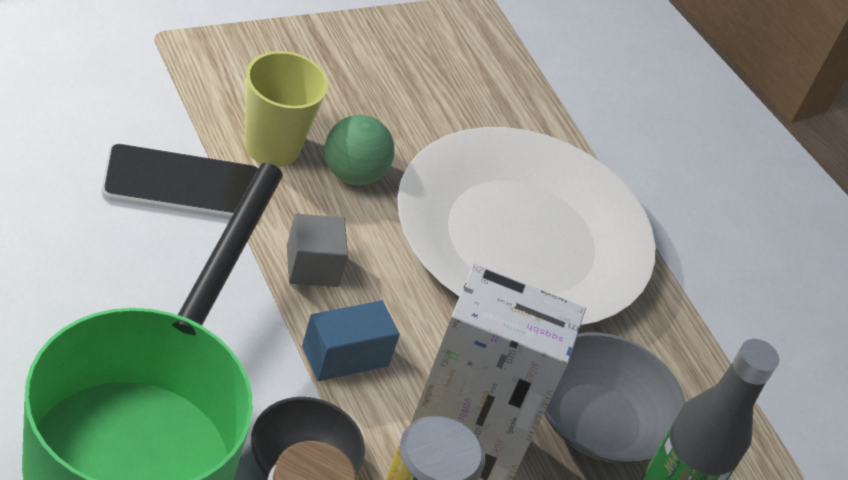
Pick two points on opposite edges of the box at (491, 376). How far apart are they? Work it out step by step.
Physical span ~ 9.4 cm
Opposite edges: (437, 355), (549, 400)
Apparent span = sqrt((549 - 437)**2 + (400 - 355)**2) = 121 px
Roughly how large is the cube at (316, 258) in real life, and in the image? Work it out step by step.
Physical span ~ 6.2 cm
Opposite edges: (315, 284), (319, 215)
Apparent span = sqrt((319 - 315)**2 + (284 - 215)**2) = 69 px
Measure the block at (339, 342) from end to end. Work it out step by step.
Physical span ~ 8.3 cm
Opposite edges: (303, 350), (397, 330)
Apparent span = sqrt((397 - 303)**2 + (350 - 330)**2) = 96 px
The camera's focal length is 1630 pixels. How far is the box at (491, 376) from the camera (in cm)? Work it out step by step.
Depth = focal length * physical span / apparent span = 1630 * 9.4 / 121 = 126.6 cm
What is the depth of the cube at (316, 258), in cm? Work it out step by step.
Depth = focal length * physical span / apparent span = 1630 * 6.2 / 69 = 146.5 cm
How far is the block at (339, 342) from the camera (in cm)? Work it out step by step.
Depth = focal length * physical span / apparent span = 1630 * 8.3 / 96 = 140.9 cm
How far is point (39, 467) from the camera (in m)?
1.200
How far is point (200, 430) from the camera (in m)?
1.325
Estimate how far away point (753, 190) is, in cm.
168.4
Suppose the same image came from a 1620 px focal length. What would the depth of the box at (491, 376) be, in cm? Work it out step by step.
Depth = focal length * physical span / apparent span = 1620 * 9.4 / 121 = 125.9 cm
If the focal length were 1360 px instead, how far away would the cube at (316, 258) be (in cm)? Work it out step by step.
Depth = focal length * physical span / apparent span = 1360 * 6.2 / 69 = 122.2 cm
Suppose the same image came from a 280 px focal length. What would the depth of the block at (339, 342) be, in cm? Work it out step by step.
Depth = focal length * physical span / apparent span = 280 * 8.3 / 96 = 24.2 cm
